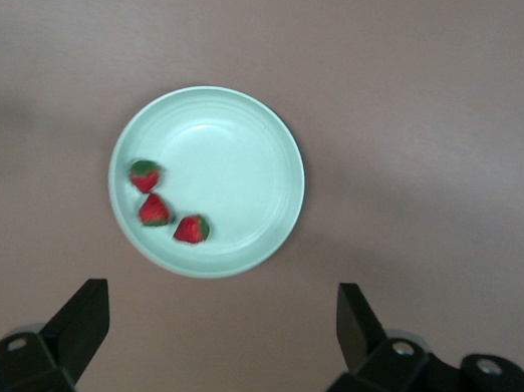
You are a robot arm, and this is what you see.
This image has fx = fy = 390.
### What about the small red strawberry at pixel (146, 170), within 50 cm of the jaw tips?
yes

### Does the direction the gripper faces take it within 2.1 cm of the pale mint-green plate at pixel (228, 153)?
no

### How far in the gripper's pointing direction does the pale mint-green plate at pixel (228, 153) lie beyond the fingertips? Report lengths in cm. Reply in plain English.
Counting only the direction the gripper points, the pale mint-green plate at pixel (228, 153) is ahead of the jaw tips by 25.7 cm.

